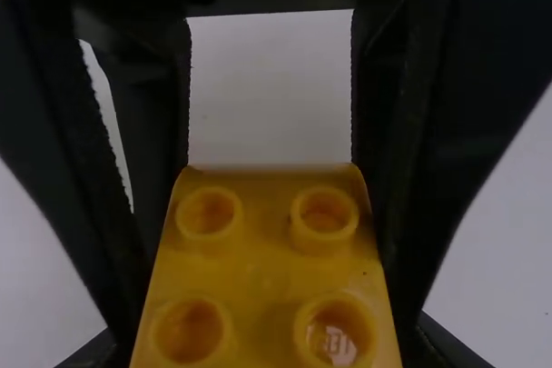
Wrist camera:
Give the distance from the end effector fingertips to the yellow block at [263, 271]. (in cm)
4.1
